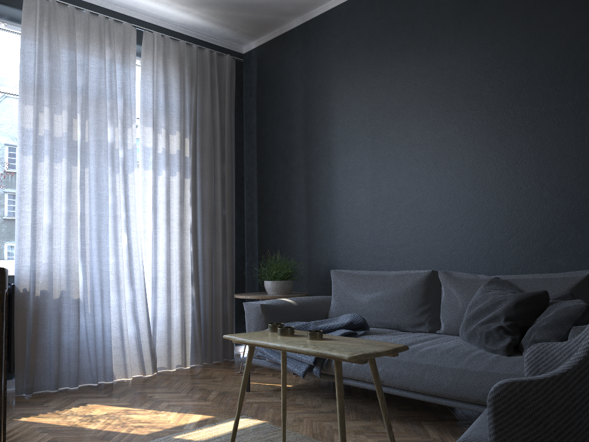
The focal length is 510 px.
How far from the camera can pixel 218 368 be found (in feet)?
13.8

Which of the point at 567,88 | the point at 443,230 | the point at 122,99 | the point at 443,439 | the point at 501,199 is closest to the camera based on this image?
the point at 443,439

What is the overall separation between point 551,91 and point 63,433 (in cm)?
324

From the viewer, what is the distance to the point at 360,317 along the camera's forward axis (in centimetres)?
304

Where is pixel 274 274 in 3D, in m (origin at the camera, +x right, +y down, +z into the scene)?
(-0.15, 0.34, 3.80)

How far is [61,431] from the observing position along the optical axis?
8.68 feet

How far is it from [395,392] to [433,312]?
75 cm

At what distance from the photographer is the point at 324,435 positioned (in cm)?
251

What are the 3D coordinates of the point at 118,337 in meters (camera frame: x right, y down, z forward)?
(-1.32, 0.81, 3.83)

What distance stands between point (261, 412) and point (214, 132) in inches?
102

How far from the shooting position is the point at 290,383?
11.8 feet

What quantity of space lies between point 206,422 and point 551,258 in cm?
212

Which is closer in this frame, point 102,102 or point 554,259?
point 554,259

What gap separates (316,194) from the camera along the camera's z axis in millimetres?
4283

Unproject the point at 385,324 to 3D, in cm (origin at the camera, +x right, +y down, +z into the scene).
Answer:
(58, 60, 324)

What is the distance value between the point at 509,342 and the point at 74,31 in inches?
140

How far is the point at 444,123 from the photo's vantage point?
341 cm

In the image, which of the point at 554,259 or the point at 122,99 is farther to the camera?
the point at 122,99

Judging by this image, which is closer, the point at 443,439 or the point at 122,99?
the point at 443,439

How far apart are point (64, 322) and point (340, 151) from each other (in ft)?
7.95

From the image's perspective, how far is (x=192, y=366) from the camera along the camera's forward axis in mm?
4263

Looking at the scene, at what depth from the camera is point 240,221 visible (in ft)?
16.2

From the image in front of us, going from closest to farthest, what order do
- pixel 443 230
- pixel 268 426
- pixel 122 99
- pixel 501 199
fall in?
pixel 268 426 < pixel 501 199 < pixel 443 230 < pixel 122 99
